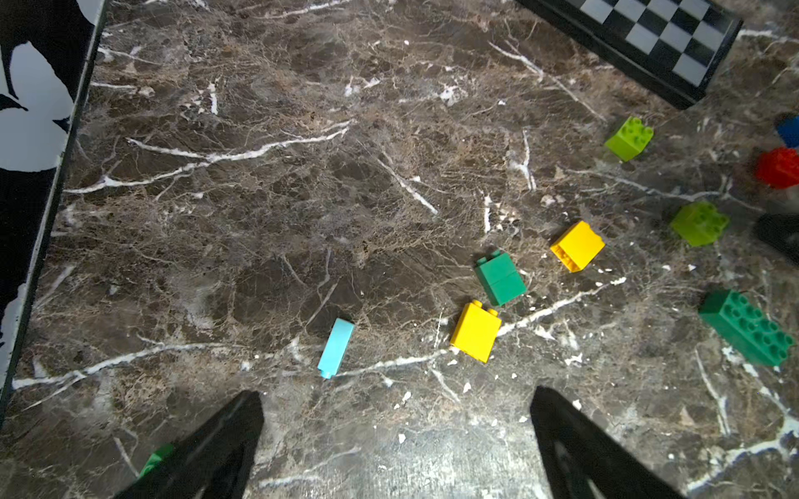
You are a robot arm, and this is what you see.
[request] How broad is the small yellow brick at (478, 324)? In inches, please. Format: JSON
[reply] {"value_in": 1.4}
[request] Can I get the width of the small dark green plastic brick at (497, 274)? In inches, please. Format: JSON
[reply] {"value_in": 1.4}
